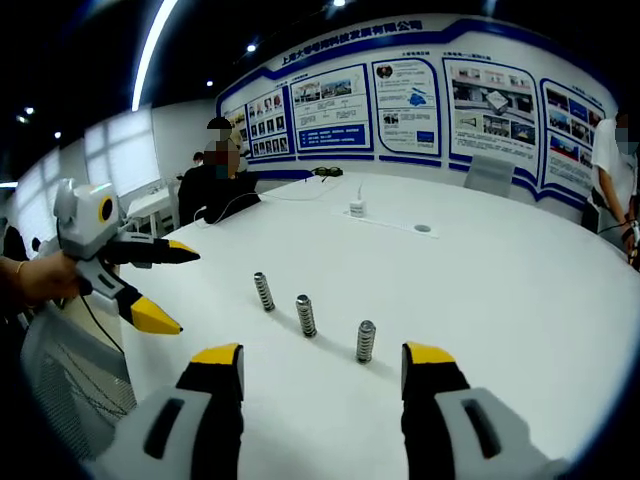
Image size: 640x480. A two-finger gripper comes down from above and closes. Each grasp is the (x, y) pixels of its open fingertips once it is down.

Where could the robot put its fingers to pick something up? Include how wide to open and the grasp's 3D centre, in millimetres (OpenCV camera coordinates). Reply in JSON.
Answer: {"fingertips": [[246, 301], [283, 286]], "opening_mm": 54, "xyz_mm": [-77, 61, 264]}

